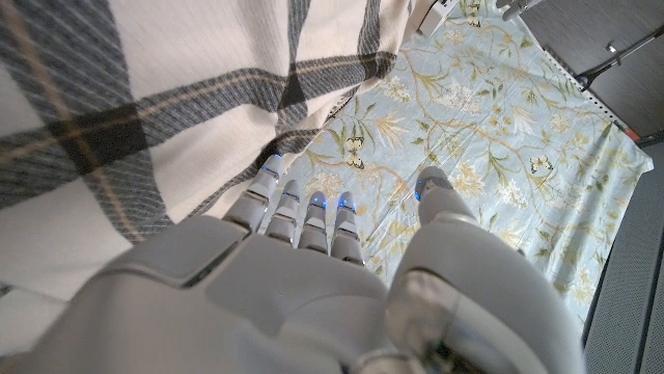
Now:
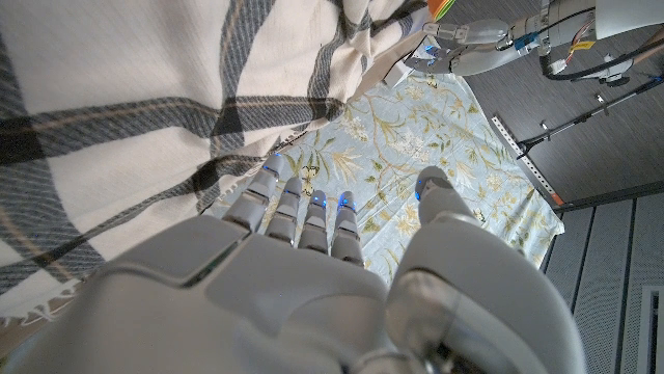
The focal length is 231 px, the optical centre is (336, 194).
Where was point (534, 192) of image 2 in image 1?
[612, 127]
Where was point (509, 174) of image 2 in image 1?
[578, 110]
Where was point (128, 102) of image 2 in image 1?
[209, 78]
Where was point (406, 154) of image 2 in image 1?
[453, 108]
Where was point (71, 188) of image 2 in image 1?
[167, 179]
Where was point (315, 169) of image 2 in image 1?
[360, 140]
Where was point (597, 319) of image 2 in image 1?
out of view
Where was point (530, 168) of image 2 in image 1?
[594, 103]
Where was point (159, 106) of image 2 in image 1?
[232, 81]
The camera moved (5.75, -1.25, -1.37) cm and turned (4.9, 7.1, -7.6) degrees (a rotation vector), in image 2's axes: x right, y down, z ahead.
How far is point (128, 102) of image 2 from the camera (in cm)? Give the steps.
Match in image 1: (209, 78)
Lens distortion: small, but non-square pixels can throw off triangulation
Depth by eye ~ 18.2 cm
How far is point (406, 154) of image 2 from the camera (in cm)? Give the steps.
Match in image 1: (453, 108)
Lens distortion: small
Without the rotation = (453, 108) rotated by (-4.9, -7.1, 7.6) degrees = (425, 147)
Shift in x = 425 - 406 = 19 px
Pixels from centre = 425 - 336 = 89 px
Depth = (focal length * move right - pixels from centre * move ahead) / shift = (231 * 5.75 - 89 * (-1.37)) / 19 = (1328.25 - (-121.93)) / 19 = 1450.18 / 19 = 76.3 cm
